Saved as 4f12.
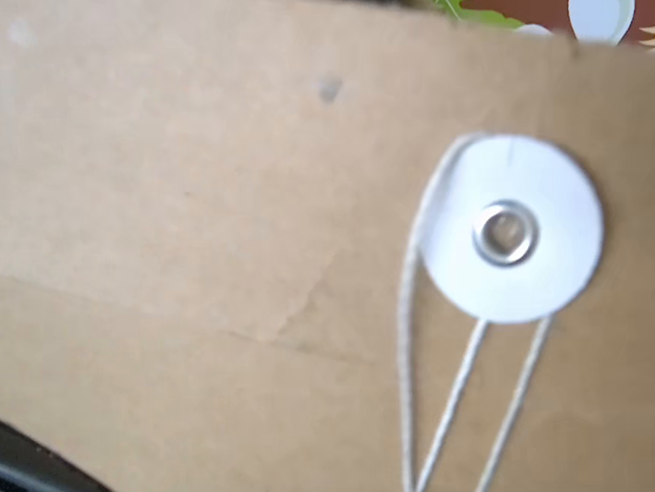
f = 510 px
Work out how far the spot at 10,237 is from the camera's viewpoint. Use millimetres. Approx. 99 mm
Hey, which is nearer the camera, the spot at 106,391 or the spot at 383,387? The spot at 383,387
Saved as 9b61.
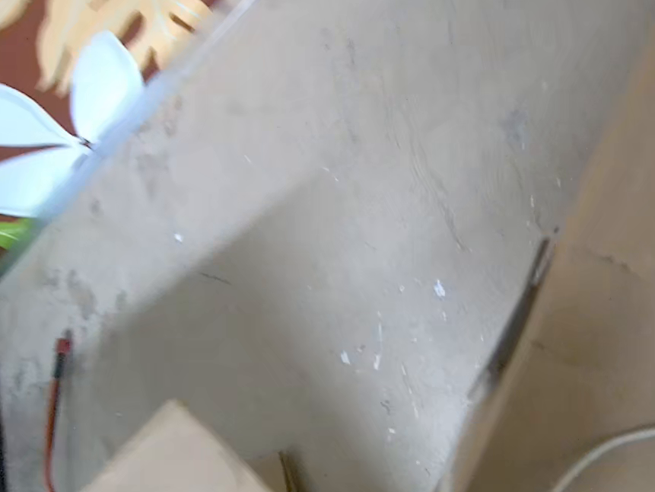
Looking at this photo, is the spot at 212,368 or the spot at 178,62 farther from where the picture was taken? The spot at 178,62
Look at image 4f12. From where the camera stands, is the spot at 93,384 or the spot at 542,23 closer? The spot at 93,384
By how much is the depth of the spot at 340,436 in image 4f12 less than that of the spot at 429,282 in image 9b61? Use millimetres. 182 mm
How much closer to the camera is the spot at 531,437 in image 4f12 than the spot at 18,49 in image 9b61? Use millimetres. 330 mm
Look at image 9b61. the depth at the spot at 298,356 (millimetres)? Approx. 319 mm
